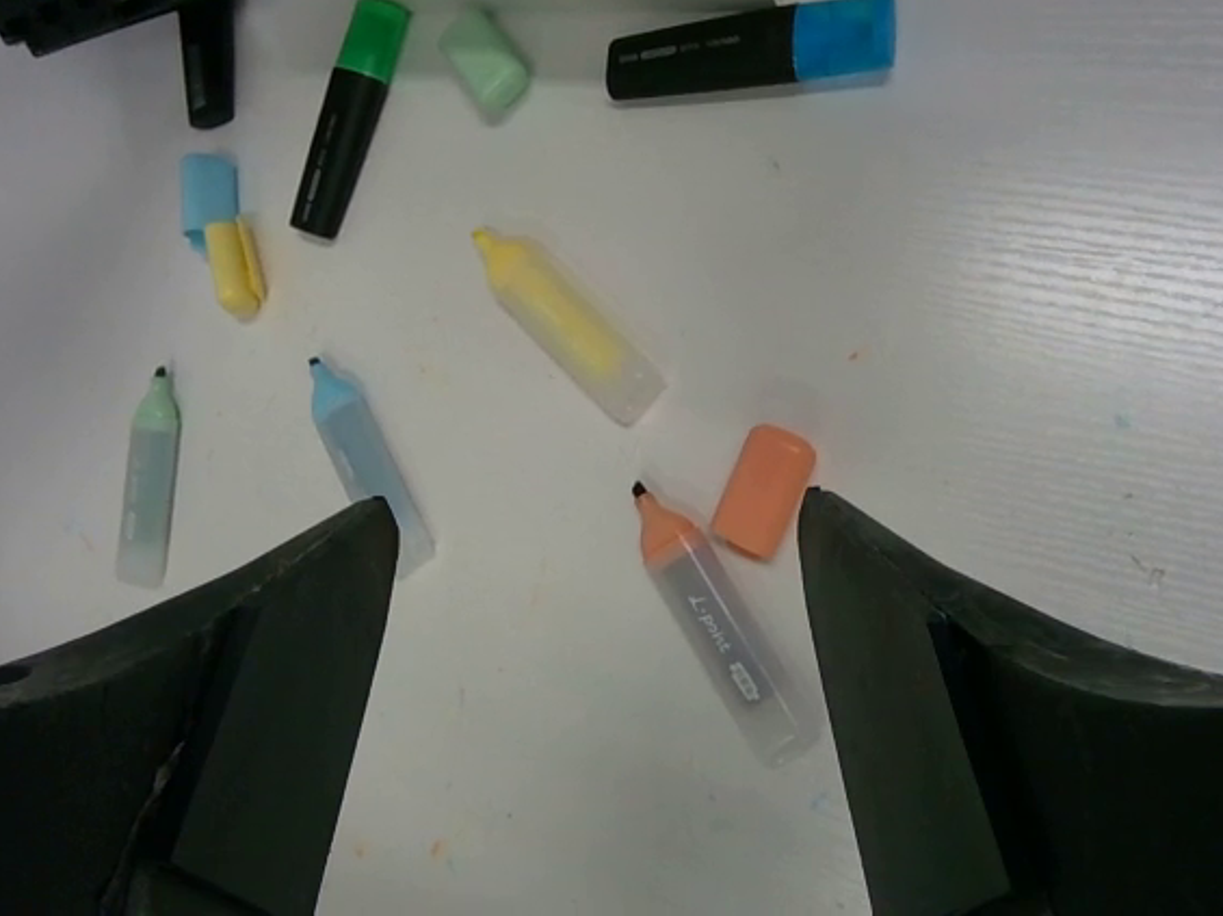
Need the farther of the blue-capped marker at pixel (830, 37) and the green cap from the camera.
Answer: green cap
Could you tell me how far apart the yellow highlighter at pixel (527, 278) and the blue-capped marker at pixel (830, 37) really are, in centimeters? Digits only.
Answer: 13.6
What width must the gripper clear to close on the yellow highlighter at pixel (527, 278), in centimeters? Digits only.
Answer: 2.7
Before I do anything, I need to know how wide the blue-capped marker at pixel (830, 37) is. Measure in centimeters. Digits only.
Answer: 2.5
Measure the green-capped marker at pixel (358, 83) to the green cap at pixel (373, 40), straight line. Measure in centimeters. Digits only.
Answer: 2.0
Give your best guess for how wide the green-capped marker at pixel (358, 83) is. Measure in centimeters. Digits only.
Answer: 2.4
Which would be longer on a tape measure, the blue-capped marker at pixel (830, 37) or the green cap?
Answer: blue-capped marker
